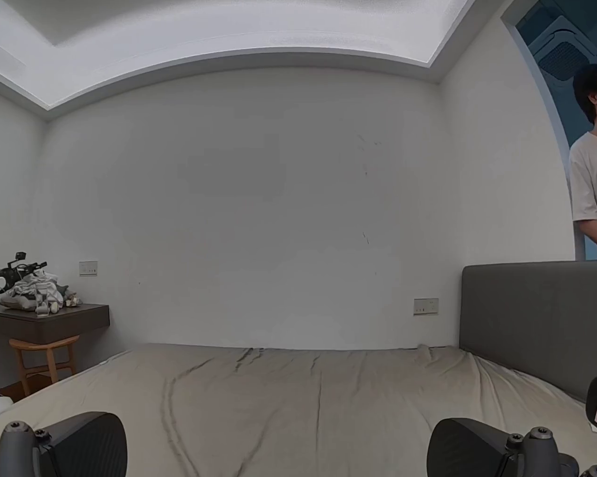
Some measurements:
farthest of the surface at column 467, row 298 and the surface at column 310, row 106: The surface at column 310, row 106.
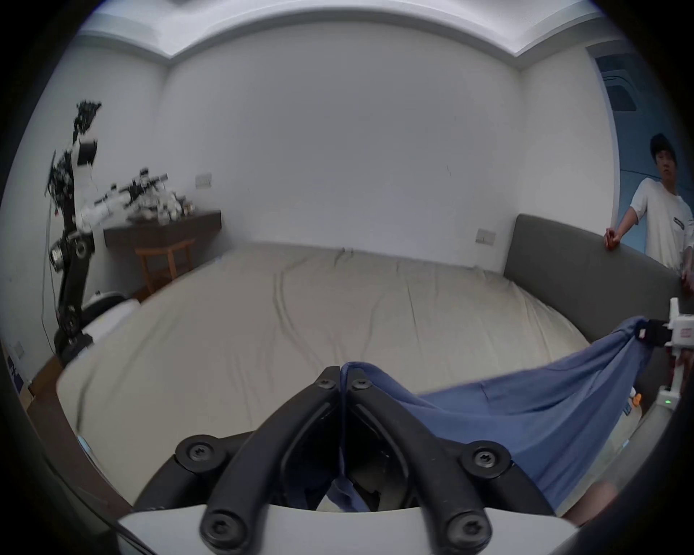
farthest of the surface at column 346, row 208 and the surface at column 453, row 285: The surface at column 346, row 208.
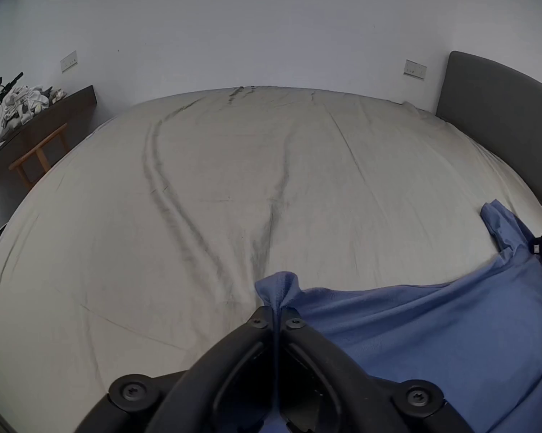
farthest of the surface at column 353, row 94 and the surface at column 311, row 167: The surface at column 353, row 94.
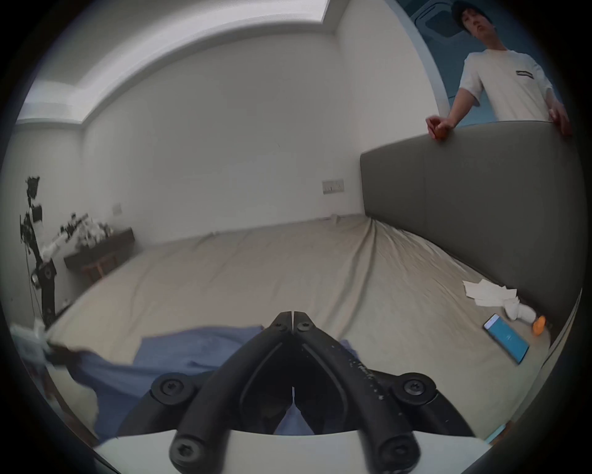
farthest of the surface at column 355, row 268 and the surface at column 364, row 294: The surface at column 355, row 268.
